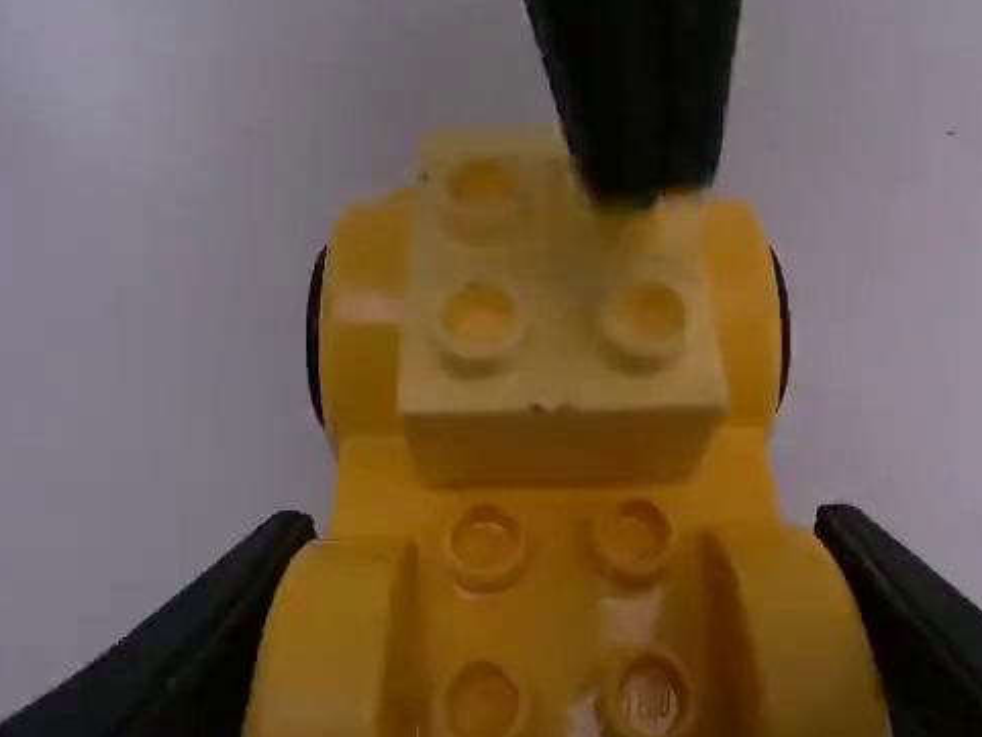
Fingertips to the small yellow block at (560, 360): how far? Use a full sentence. The distance separating the small yellow block at (560, 360) from the fingertips is 2.9 cm.
